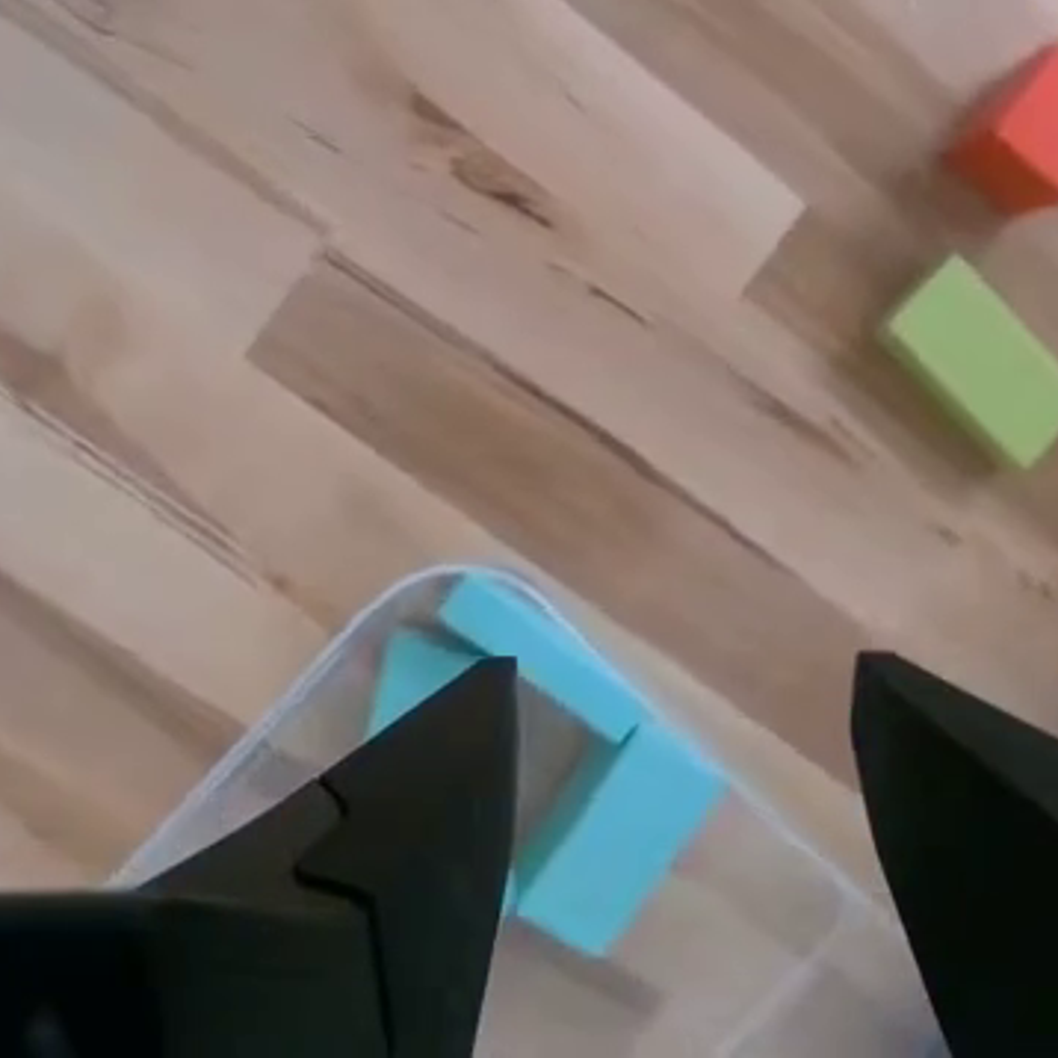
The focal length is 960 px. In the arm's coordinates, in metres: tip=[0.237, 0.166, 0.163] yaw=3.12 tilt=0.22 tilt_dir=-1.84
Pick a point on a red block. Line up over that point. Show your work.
Red block: at (1032, 146)
Where the gripper would land: (612, 502)
Error right in the image ≈ 0.109 m
Error up in the image ≈ 0.097 m
Image right, in the arm's axes = (cos(yaw), sin(yaw)) = (cos(3.12), sin(3.12)) = (-1.000, 0.022)
Image up, in the arm's axes = (-sin(yaw), cos(yaw)) = (-0.022, -1.000)
Move = error right × image right + error up × image up = 0.109 × (-1.000, 0.022) + 0.097 × (-0.022, -1.000) = (-0.111, -0.095) m
New position = tip + move = (0.237, 0.166) + (-0.111, -0.095) = (0.126, 0.071) m
Length of the move = √((-0.111)² + (-0.095)²) = 0.146 m
Lined up before the move (within 0.02 m)? 0.146 ≥ 0.02, so no
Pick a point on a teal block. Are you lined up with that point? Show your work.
Teal block: at (486, 613)
Where the gripper would land: (612, 502)
Error right in the image ≈ -0.036 m
Error up in the image ≈ -0.027 m
Image right, in the arm's axes = (cos(yaw), sin(yaw)) = (cos(3.12), sin(3.12)) = (-1.000, 0.022)
Image up, in the arm's axes = (-sin(yaw), cos(yaw)) = (-0.022, -1.000)
Move = error right × image right + error up × image up = -0.036 × (-1.000, 0.022) + (-0.027) × (-0.022, -1.000) = (0.037, 0.026) m
New position = tip + move = (0.237, 0.166) + (0.037, 0.026) = (0.274, 0.192) m
Length of the move = √(0.037² + 0.026²) = 0.045 m
Lined up (within 0.02 m)? 0.045 ≥ 0.02, so no
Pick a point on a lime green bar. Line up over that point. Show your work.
Lime green bar: at (958, 335)
Where the gripper would land: (612, 502)
Error right in the image ≈ 0.098 m
Error up in the image ≈ 0.049 m
Image right, in the arm's axes = (cos(yaw), sin(yaw)) = (cos(3.12), sin(3.12)) = (-1.000, 0.022)
Image up, in the arm's axes = (-sin(yaw), cos(yaw)) = (-0.022, -1.000)
Move = error right × image right + error up × image up = 0.098 × (-1.000, 0.022) + 0.049 × (-0.022, -1.000) = (-0.099, -0.047) m
New position = tip + move = (0.237, 0.166) + (-0.099, -0.047) = (0.138, 0.119) m
Length of the move = √((-0.099)² + (-0.047)²) = 0.110 m
Lined up before the move (within 0.02 m)? 0.110 ≥ 0.02, so no
